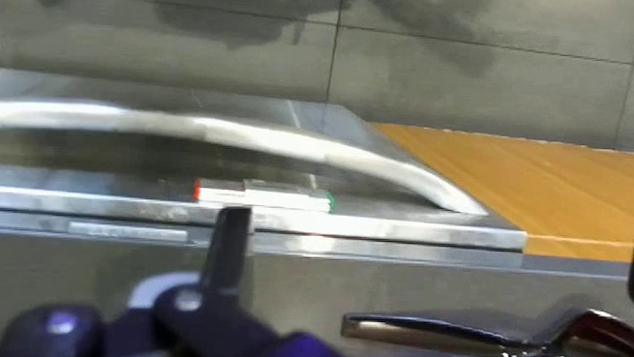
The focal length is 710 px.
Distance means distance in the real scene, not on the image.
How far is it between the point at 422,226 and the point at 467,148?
70.3cm

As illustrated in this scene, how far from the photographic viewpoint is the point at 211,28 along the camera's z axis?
1313 mm

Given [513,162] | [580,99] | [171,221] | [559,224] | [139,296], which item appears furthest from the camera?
[580,99]

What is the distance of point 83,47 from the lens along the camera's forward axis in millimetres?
1290

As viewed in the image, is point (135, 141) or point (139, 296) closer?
point (139, 296)

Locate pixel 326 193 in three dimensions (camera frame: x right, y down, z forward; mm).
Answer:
(7, 12, 541)

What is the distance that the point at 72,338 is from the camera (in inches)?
4.08

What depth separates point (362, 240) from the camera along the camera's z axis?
0.509 m

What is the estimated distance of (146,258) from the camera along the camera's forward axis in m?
0.462

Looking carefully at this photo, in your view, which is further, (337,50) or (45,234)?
(337,50)

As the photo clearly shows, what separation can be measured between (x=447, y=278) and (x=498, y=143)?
82.1 cm

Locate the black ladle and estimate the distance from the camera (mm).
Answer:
(572,352), 509 mm

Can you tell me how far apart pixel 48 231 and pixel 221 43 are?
91.7 centimetres

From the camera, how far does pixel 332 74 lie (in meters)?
1.365

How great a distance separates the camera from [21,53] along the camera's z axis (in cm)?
127.9

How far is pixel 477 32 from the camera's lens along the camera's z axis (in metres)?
1.387

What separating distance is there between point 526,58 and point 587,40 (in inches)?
5.20

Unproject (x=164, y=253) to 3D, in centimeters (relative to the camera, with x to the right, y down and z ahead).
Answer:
(-10.0, 4.9, 46.3)
